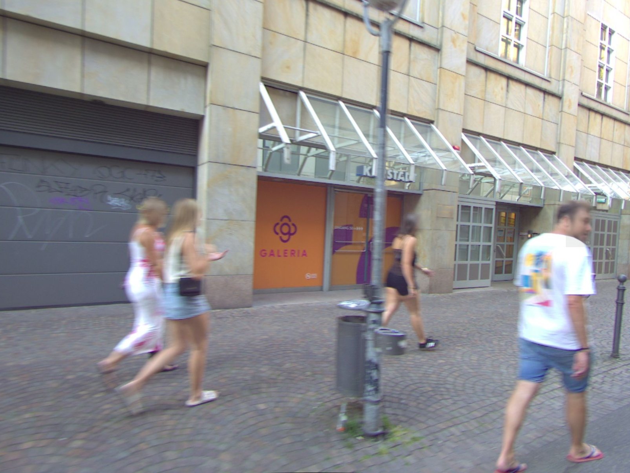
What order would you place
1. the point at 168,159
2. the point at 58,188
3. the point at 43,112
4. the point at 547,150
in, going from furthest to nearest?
the point at 547,150 → the point at 168,159 → the point at 58,188 → the point at 43,112

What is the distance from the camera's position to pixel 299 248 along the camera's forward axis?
27.8 ft

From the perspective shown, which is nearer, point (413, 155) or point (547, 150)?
point (413, 155)

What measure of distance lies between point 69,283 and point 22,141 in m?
2.10

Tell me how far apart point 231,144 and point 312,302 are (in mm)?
3137

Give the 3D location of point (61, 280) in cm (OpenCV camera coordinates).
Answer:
(-391, 66, 602)

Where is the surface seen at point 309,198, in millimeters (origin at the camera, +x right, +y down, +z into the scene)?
(-109, -794, 8520)

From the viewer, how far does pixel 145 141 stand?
6.43 metres

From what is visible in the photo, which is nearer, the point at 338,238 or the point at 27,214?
the point at 27,214

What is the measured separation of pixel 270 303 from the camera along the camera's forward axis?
7.89m

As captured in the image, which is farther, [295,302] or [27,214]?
[295,302]

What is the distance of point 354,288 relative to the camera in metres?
9.07

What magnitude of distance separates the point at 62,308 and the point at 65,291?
34cm

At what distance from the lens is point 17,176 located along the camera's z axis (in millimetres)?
5681

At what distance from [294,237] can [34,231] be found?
4553 mm

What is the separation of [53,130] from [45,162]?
480 mm

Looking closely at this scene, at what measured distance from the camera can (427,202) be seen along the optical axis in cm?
902

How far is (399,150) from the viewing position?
7322 millimetres

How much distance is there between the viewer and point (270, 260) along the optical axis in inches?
320

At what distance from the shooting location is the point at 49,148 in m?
5.81

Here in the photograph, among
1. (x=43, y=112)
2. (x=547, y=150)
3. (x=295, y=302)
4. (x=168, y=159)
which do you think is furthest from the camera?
(x=547, y=150)

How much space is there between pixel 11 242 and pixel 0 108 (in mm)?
1815

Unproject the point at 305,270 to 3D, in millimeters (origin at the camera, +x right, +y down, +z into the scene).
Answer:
(-201, 728, 8572)
